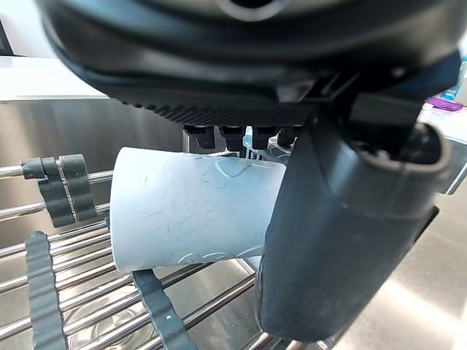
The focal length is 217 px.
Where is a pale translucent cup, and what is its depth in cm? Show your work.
Pixel: (190, 207)
Edge pixels: (190, 263), (200, 155)
Size in pixels = √((200 - 190)² + (263 - 155)²) = 108 px
Physical size ≈ 4.9 cm
Depth = focal length · physical size / size in pixels = 217 · 4.9 / 108 = 9.8 cm
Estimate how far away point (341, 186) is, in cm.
4.9
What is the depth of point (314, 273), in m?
0.061
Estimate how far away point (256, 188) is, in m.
0.101
